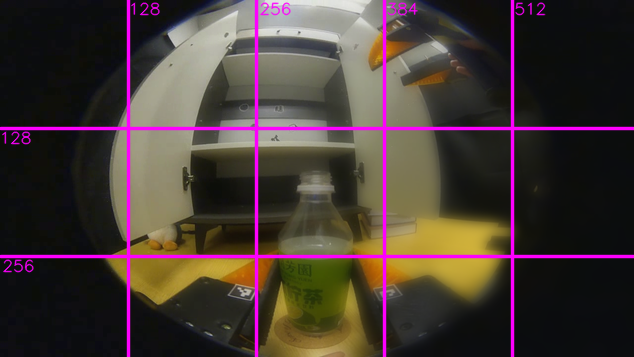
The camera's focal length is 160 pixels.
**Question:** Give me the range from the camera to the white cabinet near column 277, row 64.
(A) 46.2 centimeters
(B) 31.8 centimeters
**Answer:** A

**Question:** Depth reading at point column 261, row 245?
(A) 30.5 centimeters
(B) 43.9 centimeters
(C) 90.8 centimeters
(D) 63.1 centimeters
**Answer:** B

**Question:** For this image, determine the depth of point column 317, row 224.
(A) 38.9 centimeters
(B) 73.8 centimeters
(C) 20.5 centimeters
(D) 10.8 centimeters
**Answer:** D

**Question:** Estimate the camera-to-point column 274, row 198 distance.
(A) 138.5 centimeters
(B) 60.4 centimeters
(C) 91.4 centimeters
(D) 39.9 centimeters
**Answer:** B

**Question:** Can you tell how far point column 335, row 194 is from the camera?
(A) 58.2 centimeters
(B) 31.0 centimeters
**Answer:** A

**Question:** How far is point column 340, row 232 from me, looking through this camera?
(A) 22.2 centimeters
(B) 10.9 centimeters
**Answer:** B

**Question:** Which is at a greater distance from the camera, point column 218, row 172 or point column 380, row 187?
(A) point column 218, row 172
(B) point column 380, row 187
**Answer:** A

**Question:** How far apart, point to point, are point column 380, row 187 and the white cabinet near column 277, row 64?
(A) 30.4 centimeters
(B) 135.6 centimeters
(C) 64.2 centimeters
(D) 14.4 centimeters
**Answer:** C

